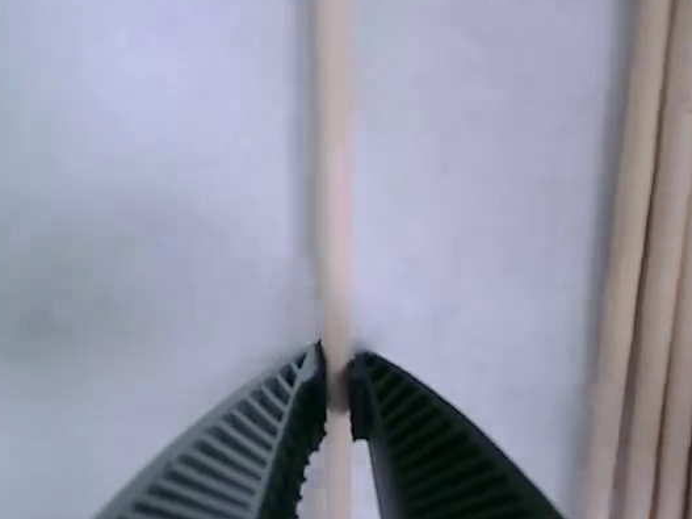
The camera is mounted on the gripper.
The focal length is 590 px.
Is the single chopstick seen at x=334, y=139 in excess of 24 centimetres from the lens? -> No
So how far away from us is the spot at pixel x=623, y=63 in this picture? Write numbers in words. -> Eleven centimetres
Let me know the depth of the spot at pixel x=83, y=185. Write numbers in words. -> Twelve centimetres
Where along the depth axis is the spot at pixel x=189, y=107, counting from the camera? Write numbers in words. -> Twelve centimetres
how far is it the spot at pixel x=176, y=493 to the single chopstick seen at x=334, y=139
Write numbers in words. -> Seven centimetres
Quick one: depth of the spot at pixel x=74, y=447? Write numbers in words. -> Fifteen centimetres
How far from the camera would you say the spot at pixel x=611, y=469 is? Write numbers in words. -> Fourteen centimetres
